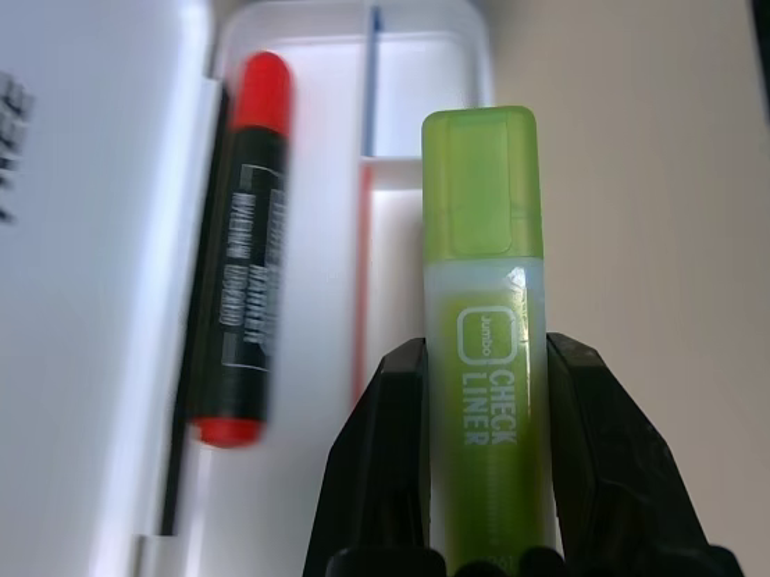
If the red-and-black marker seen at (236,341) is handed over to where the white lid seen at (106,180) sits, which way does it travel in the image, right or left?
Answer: left
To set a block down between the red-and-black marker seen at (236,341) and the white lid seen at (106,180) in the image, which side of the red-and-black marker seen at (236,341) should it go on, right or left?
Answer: left
